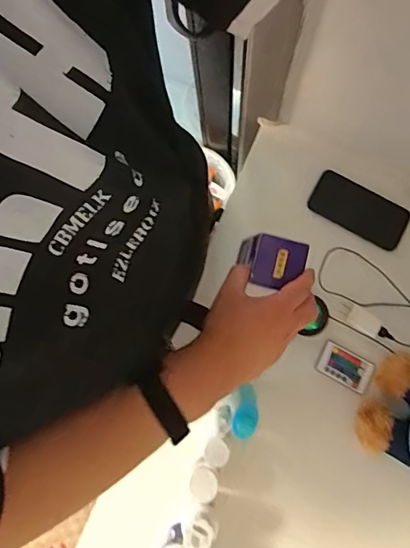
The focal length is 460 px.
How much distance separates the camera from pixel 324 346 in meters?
0.754

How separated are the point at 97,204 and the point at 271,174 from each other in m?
0.545

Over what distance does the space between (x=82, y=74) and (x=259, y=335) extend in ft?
1.046

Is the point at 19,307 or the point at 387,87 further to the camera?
the point at 387,87

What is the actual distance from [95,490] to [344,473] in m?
0.437

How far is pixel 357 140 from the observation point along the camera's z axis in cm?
72.7

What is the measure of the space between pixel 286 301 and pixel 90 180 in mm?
289

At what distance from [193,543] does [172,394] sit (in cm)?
32.2

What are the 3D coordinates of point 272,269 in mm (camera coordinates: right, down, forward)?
(79, -9, 530)

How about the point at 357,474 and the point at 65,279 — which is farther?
the point at 357,474

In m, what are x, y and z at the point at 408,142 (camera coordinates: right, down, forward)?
(0.314, -0.205, 0.668)

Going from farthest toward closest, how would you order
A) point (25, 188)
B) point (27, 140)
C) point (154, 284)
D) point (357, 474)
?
point (357, 474)
point (154, 284)
point (25, 188)
point (27, 140)

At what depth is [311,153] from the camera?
77.6cm

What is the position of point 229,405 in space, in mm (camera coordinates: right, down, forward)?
(39, 190, 739)

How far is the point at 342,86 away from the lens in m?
0.634

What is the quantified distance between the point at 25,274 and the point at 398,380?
0.608 meters

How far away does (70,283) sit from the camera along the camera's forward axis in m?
0.324

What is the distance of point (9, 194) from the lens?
0.250 meters

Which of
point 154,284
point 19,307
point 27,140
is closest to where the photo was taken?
point 27,140

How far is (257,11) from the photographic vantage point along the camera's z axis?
1.012ft

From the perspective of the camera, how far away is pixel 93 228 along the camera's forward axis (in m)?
0.310

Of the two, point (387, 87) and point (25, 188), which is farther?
point (387, 87)

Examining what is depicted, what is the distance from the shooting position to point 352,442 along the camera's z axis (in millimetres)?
734
